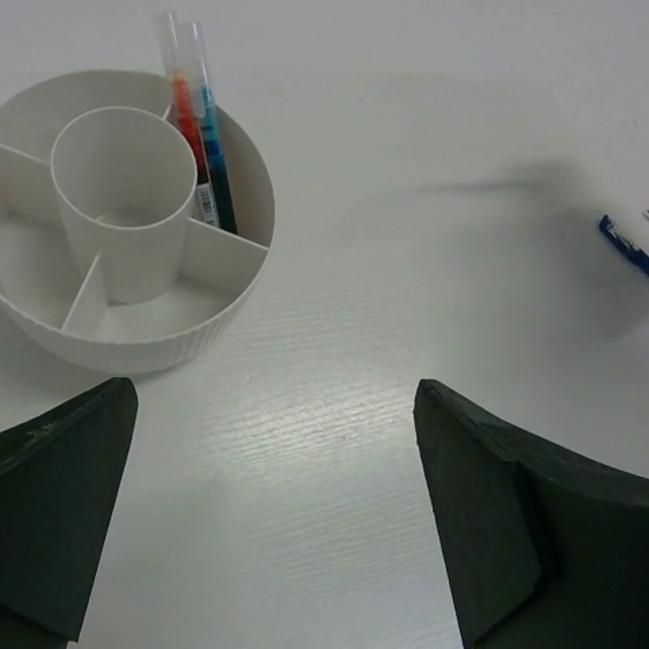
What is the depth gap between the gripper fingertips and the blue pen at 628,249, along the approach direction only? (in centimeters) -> roughly 25.9 cm
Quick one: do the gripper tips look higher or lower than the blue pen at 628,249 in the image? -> lower
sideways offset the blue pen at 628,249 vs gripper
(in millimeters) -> right 296 mm
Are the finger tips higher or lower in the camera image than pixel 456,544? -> higher
